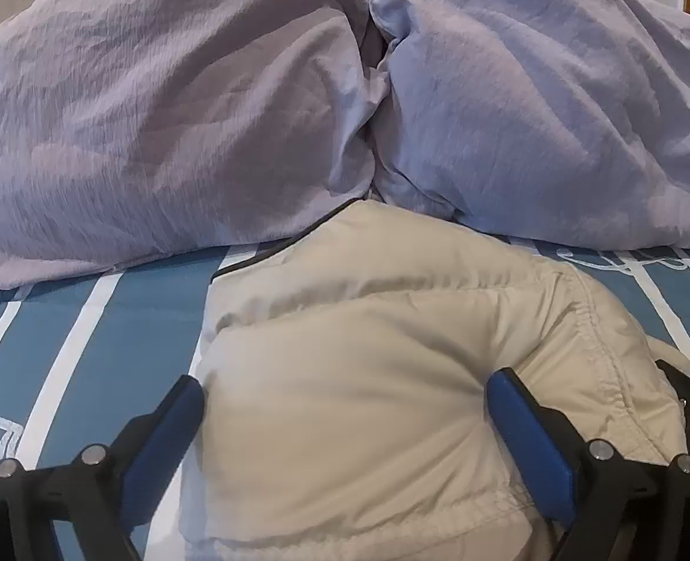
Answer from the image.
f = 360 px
closer one (the surface at 124,467, the surface at 557,111) = The surface at 124,467
distance camera to the surface at 447,525 = 0.08 metres
camera-to-surface at 408,314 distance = 0.11 metres
